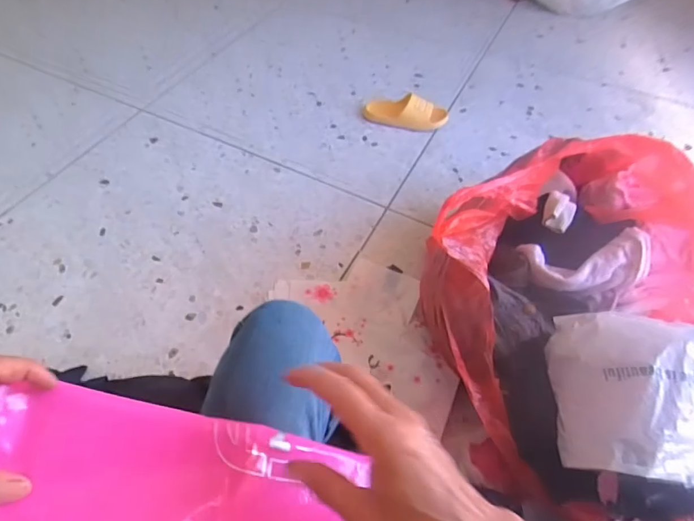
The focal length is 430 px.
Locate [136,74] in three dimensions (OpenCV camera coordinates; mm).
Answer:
(-755, -667, 1465)

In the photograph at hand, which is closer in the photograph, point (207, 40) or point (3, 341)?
point (3, 341)

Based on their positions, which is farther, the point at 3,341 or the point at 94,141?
the point at 94,141

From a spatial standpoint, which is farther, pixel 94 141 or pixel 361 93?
pixel 361 93

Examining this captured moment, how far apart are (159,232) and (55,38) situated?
1216 millimetres

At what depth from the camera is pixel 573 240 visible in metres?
0.916

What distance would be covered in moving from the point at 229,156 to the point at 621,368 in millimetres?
1051

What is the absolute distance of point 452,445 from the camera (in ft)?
2.647

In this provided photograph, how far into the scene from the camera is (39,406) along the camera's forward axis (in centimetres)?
27.6

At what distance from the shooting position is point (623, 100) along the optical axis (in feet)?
5.222

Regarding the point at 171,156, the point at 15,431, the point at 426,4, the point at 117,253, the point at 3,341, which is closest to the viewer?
the point at 15,431

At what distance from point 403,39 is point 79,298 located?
1.510 metres

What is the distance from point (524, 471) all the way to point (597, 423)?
16.5 cm

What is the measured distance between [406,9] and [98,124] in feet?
4.550

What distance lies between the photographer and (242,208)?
113.0cm

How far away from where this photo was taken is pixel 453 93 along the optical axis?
5.016ft

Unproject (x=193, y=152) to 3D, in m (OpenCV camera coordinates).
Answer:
(-0.462, -0.321, 1.241)

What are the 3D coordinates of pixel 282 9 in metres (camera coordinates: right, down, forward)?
(-0.281, -1.070, 1.813)

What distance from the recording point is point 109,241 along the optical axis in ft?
3.368

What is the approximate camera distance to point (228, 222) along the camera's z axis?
3.597 feet

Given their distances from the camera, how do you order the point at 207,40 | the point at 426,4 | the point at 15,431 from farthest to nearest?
1. the point at 426,4
2. the point at 207,40
3. the point at 15,431

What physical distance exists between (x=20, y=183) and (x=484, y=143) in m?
1.379

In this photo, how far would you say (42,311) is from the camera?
901mm
